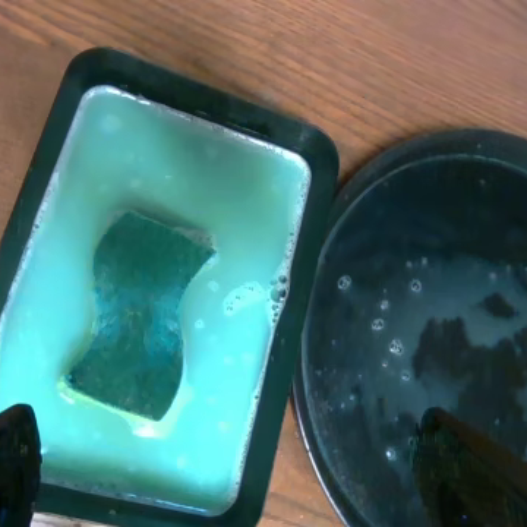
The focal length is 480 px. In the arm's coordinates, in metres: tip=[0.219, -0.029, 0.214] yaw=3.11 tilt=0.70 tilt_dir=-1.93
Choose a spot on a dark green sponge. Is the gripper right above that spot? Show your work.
Dark green sponge: at (139, 316)
Where the gripper would land: (132, 381)
Error right in the picture ~ 0.003 m
Error up in the picture ~ 0.040 m
Picture right, in the arm's axes = (cos(yaw), sin(yaw)) = (cos(3.11), sin(3.11)) = (-1.000, 0.032)
Picture up, in the arm's axes = (-sin(yaw), cos(yaw)) = (-0.032, -1.000)
Move = error right * picture right + error up * picture up = 0.003 * (-1.000, 0.032) + 0.040 * (-0.032, -1.000) = (-0.004, -0.040) m
New position = tip + move = (0.219, -0.029) + (-0.004, -0.040) = (0.215, -0.069) m
Distance to move = sqrt((-0.004)**2 + (-0.040)**2) = 0.040 m
Lined up (within 0.02 m)? 0.040 >= 0.02, so no
